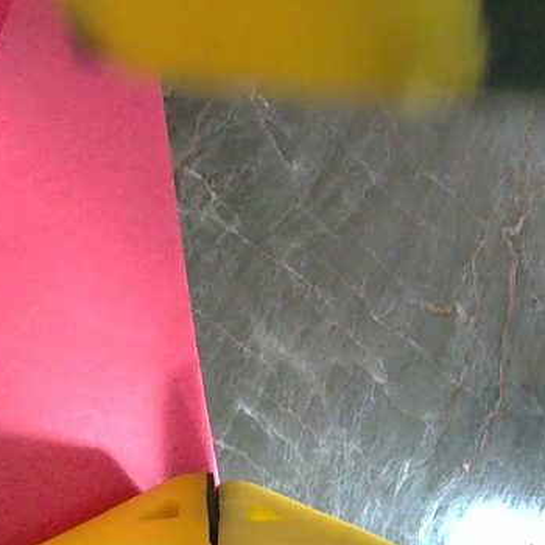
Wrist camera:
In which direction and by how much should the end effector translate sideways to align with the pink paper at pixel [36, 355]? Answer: 2.5cm left
